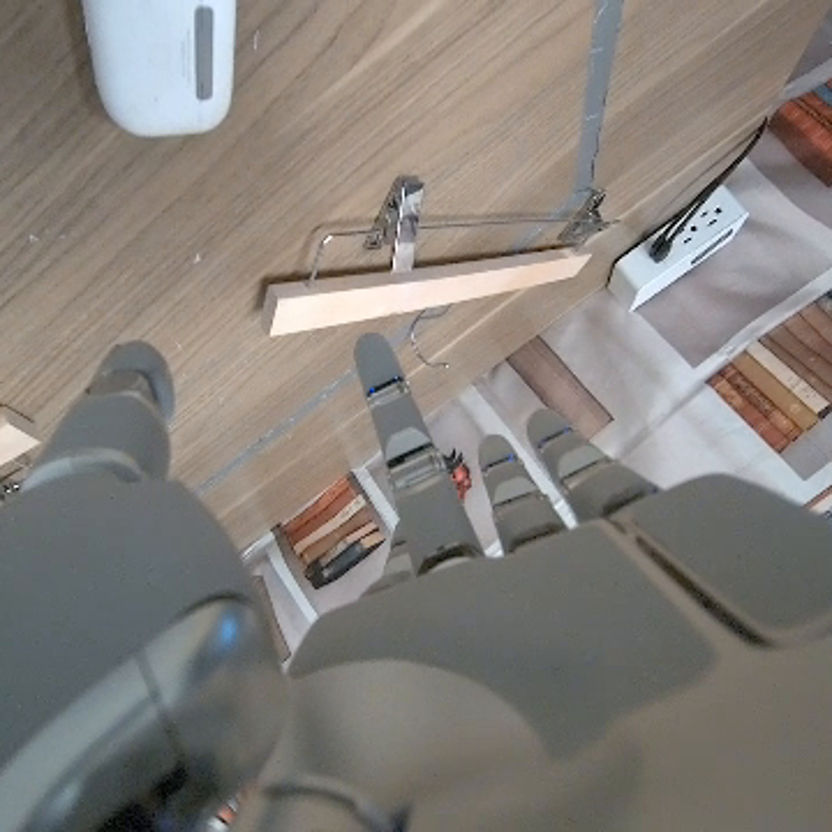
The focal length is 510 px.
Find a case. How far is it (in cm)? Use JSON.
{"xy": [165, 58], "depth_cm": 15.8}
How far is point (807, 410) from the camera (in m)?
0.562
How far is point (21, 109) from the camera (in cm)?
16.9
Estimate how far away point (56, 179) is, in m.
0.192
